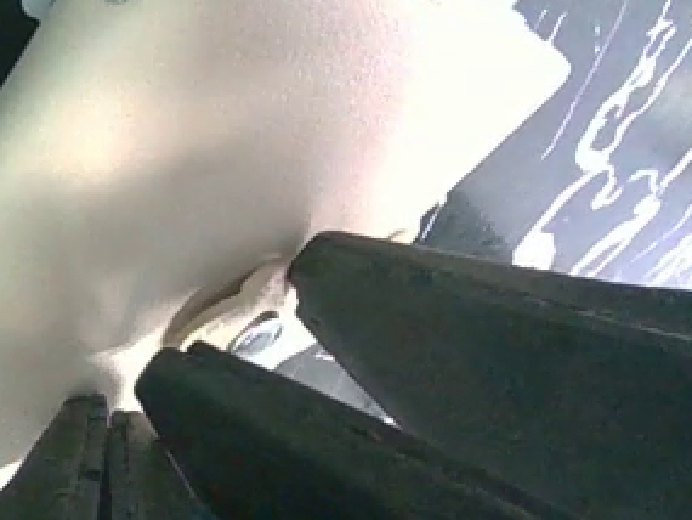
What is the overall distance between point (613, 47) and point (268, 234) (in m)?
0.099

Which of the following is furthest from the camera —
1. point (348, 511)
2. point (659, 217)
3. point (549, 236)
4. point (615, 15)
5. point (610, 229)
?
point (659, 217)

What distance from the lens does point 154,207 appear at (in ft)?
0.382

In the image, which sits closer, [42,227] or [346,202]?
[42,227]

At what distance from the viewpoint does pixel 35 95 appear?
0.101 meters

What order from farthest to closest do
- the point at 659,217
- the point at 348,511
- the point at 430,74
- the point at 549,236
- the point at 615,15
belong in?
the point at 659,217 → the point at 549,236 → the point at 615,15 → the point at 430,74 → the point at 348,511

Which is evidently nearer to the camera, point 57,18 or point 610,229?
point 57,18

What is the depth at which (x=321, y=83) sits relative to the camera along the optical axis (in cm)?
11.7

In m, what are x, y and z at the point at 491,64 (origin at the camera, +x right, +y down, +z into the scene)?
(0.017, -0.024, 0.136)

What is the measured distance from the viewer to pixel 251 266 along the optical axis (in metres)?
0.136

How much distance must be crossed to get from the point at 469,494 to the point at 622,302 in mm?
32

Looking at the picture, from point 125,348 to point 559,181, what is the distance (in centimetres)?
13.3

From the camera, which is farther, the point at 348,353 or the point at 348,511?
the point at 348,353

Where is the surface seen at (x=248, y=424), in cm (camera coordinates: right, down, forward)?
(-1.0, 1.7, 10.9)

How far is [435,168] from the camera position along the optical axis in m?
0.149

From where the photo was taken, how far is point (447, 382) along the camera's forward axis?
131mm

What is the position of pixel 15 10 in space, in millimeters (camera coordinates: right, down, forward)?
(-33, -25, 102)

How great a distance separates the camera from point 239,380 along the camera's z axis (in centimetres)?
11.6

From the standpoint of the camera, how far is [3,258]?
0.111 m

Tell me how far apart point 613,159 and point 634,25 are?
52 millimetres

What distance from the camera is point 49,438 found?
4.79 inches
